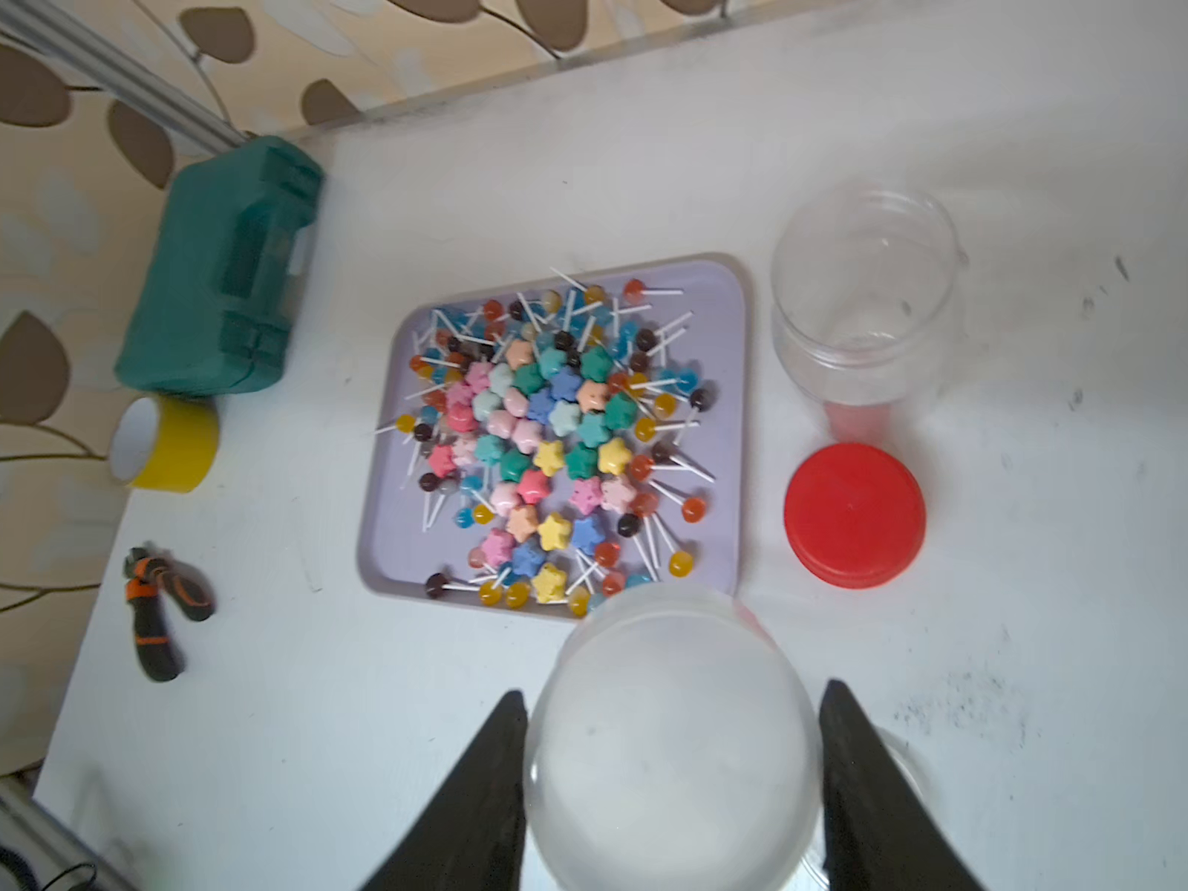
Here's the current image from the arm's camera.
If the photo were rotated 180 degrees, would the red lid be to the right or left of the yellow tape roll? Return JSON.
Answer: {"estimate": "left"}
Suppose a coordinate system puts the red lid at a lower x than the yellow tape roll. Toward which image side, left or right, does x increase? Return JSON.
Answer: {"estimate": "left"}
